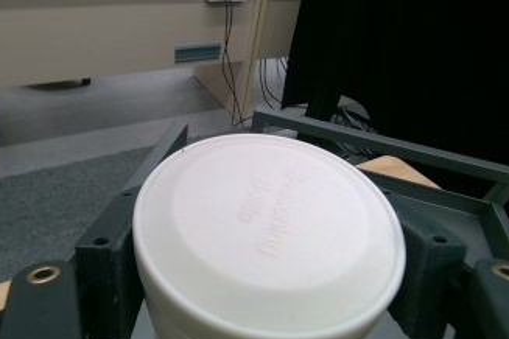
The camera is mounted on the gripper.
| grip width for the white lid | 0.059 metres |
